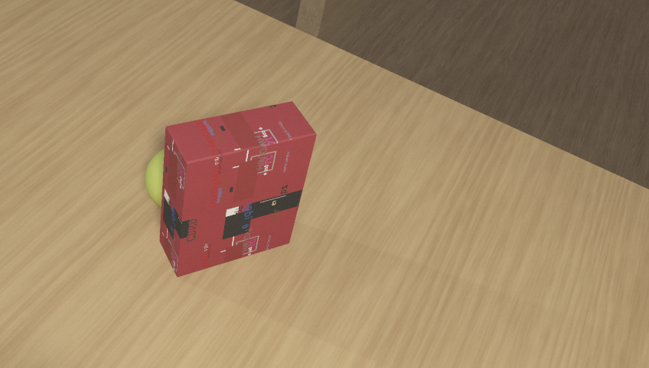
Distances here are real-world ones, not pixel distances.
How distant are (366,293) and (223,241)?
0.089 m

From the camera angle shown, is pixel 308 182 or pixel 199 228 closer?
pixel 199 228

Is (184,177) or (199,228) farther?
(199,228)

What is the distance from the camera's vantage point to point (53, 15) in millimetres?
542

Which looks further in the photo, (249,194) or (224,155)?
(249,194)

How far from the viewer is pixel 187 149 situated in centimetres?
34.0

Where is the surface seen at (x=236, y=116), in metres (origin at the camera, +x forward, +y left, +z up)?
(0.364, 0.045, 0.035)

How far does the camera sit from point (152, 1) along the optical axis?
58.1cm

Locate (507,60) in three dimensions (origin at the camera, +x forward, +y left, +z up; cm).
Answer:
(237.4, -61.3, 41.3)

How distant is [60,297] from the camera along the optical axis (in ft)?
1.224

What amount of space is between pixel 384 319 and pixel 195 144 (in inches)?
5.88

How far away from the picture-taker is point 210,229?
380mm

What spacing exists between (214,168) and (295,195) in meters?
0.064

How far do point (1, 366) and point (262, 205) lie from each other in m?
0.150

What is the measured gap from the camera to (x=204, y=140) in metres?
0.346

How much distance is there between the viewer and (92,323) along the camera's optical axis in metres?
0.366

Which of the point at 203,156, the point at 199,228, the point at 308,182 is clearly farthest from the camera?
the point at 308,182

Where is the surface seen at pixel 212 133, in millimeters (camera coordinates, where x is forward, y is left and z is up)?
(351, 55, 25)

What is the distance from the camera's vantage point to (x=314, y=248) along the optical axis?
431mm

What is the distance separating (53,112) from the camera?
468 mm

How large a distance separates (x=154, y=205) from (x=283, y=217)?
8.3cm

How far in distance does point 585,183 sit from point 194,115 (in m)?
0.289

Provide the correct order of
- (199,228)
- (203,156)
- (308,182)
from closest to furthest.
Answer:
(203,156), (199,228), (308,182)
